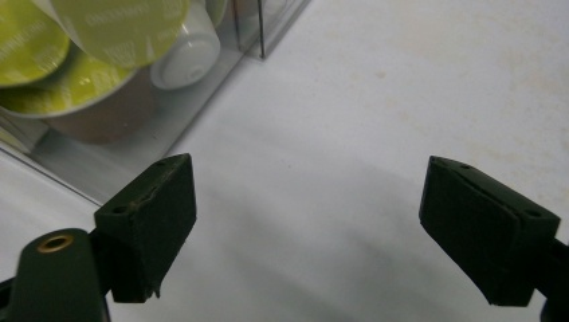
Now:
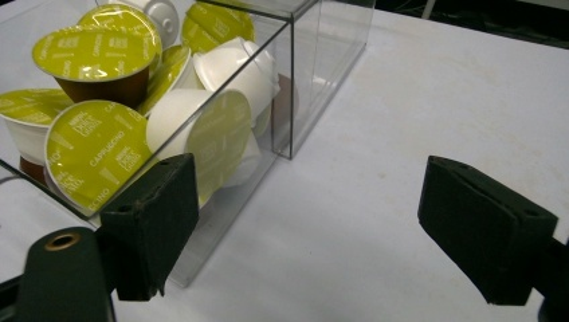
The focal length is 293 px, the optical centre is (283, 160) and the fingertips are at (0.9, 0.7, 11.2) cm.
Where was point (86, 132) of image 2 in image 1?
out of view
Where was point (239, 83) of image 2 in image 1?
out of view
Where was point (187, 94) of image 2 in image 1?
out of view
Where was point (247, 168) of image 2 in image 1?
[198, 54]
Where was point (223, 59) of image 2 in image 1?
out of view
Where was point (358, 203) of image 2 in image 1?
[351, 106]
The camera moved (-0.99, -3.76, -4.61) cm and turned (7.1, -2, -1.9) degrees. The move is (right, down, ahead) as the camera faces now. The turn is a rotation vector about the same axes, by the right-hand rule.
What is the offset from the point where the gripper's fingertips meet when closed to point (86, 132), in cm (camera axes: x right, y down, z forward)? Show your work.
In image 1: out of view, so can't triangulate
Depth ≈ 12.1 cm
Right of the camera = (x − centre x) × depth / focal length = (86 − 283) × 12.1 / 293 = -8.1 cm
Down from the camera = (y − centre y) × depth / focal length = (132 − 160) × 12.1 / 293 = -1.2 cm
From the fingertips = (right, down, depth) − fingertips = (-8.1, -1.2, 12.1) − (0.9, 0.7, 11.2) = (-9.0, -1.9, 0.9) cm
Is that point where the fingertips would close? no
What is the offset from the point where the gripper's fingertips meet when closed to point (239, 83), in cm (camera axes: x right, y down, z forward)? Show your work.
In image 1: out of view, so can't triangulate
Depth ≈ 15.5 cm
Right of the camera = (x − centre x) × depth / focal length = (239 − 283) × 15.5 / 293 = -2.3 cm
Down from the camera = (y − centre y) × depth / focal length = (83 − 160) × 15.5 / 293 = -4.1 cm
From the fingertips = (right, down, depth) − fingertips = (-2.3, -4.1, 15.5) − (0.9, 0.7, 11.2) = (-3.2, -4.8, 4.3) cm
Is that point where the fingertips would close? no
